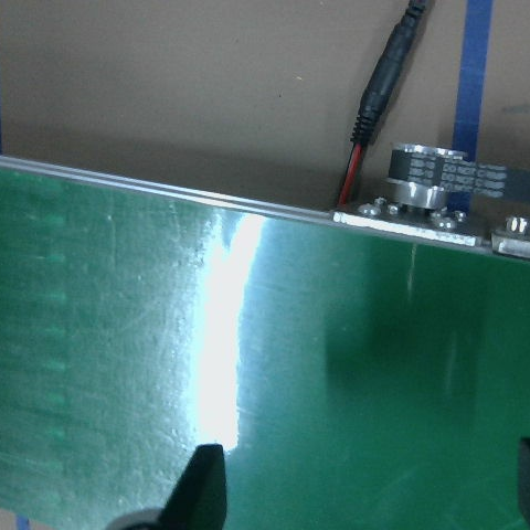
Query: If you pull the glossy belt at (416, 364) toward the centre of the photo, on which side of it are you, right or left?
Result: left
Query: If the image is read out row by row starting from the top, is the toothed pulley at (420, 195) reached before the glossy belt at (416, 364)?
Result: yes
